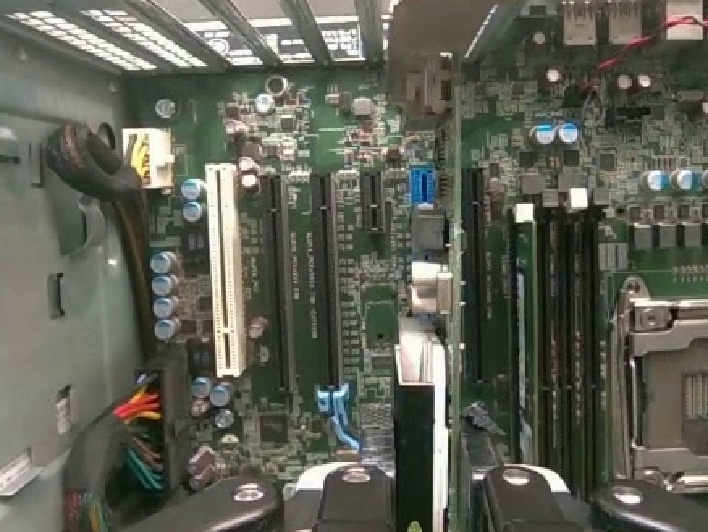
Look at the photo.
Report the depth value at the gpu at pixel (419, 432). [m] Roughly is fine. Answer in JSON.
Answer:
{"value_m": 0.13}
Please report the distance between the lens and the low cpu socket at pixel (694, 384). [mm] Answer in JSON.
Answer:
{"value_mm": 263}
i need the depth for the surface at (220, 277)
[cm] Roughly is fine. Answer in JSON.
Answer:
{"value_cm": 26}
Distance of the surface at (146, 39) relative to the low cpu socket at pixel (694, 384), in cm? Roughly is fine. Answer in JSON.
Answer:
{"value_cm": 25}
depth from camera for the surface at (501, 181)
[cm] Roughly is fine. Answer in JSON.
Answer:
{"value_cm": 26}
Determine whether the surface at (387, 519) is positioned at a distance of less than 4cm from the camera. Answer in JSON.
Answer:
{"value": false}
